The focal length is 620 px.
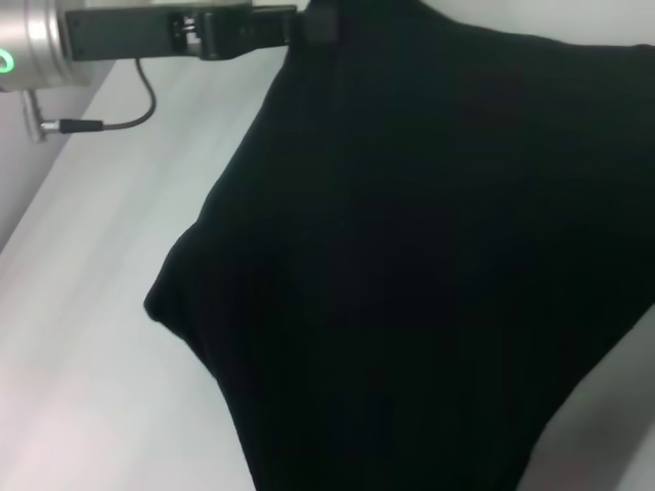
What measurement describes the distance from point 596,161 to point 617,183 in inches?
0.57

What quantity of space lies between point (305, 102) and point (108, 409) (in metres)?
0.241

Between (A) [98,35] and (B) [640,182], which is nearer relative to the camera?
(B) [640,182]

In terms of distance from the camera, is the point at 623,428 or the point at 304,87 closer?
the point at 623,428

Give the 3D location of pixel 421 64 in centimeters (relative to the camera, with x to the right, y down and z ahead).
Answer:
(4.8, -10.1, 34.3)

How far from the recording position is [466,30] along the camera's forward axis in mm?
335

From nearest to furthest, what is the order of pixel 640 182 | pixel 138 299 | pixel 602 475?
pixel 602 475 → pixel 640 182 → pixel 138 299

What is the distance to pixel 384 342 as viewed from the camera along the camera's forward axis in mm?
281

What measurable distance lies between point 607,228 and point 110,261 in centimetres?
40.1

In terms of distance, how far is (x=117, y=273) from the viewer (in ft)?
1.630

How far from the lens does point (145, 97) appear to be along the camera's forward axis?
619mm

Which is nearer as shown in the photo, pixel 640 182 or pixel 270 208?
pixel 640 182

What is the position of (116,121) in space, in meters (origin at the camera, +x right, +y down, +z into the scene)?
(-0.224, -0.131, 0.644)

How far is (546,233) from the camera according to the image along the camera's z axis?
0.830 feet

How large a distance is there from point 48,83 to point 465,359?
260 mm

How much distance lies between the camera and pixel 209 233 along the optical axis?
40.1 cm

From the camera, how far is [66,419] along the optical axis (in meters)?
0.449

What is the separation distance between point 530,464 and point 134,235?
376 mm

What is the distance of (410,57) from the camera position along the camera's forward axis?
1.151 ft

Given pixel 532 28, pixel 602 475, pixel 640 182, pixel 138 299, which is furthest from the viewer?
pixel 138 299

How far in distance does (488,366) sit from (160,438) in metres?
0.211

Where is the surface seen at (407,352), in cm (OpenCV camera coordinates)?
(3.2, 4.5, 27.1)

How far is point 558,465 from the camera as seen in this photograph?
8.35 inches
